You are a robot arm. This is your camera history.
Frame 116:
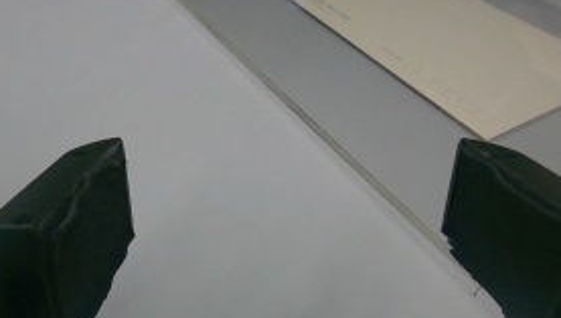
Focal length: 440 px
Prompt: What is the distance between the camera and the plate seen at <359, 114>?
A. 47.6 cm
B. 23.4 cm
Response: B

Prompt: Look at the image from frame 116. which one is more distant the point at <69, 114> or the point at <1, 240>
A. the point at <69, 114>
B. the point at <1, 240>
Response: A

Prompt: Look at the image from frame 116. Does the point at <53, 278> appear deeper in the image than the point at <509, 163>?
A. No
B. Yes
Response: A

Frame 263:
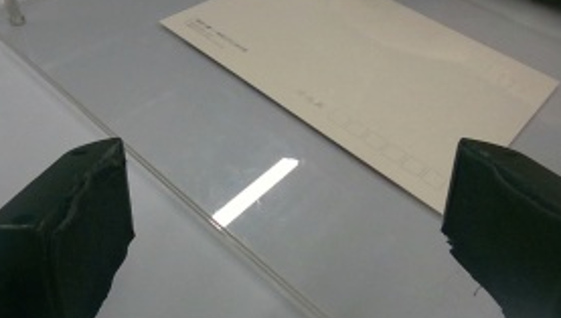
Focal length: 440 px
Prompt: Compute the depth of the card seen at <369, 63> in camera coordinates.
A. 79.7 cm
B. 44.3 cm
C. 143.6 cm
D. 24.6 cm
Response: D

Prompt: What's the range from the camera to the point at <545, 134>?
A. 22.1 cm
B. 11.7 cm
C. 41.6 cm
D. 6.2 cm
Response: A

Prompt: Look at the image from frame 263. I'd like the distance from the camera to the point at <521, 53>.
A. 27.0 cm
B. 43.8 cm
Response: A

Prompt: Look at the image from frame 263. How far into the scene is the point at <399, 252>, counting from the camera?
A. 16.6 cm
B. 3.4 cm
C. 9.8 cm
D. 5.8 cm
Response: A

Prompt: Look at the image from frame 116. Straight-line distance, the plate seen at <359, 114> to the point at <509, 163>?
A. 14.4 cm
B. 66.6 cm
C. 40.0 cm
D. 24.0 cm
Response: A

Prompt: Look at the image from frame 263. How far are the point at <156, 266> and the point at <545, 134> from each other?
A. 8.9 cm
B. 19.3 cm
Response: B

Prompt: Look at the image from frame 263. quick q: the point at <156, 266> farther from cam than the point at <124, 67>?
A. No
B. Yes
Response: A

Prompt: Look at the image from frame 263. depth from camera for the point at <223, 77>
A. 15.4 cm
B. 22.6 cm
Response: B

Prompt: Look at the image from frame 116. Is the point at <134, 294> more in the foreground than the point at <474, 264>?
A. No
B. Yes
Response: A

